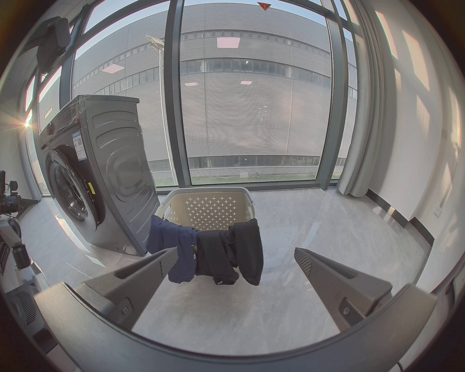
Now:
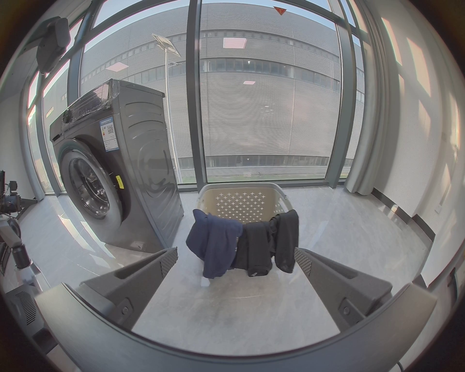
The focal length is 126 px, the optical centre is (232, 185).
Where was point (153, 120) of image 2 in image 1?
[125, 126]
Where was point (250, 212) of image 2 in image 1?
[222, 217]
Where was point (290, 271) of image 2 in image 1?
[257, 283]
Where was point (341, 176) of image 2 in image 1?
[333, 176]
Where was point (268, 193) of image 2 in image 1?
[239, 198]
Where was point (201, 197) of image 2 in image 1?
[166, 202]
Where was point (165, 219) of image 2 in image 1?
[140, 222]
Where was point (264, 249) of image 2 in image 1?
[222, 259]
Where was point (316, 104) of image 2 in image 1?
[303, 101]
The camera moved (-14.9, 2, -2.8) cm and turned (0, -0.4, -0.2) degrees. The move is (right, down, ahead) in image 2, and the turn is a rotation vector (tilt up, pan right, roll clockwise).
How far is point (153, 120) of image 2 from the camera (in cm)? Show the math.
Same point in image 1: (125, 126)
Lens distortion: too large to triangulate
Estimated depth ≈ 49.2 cm
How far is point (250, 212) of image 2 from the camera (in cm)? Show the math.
Same point in image 1: (222, 217)
Lens distortion: small
With the camera's turn undone = (222, 217) rotated by (0, 0.4, 0.2) degrees = (223, 217)
Parallax in x = 223 − 250 = -27 px
Pixels from centre = 223 − 232 = -9 px
Depth = (focal length × move right − pixels from centre × move ahead) / parallax = (126 × (-14.9) − (-9) × (-2.8)) / (-27) = (-1877.4 − 25.2) / (-27) = -1902.6 / (-27) = 70.5 cm
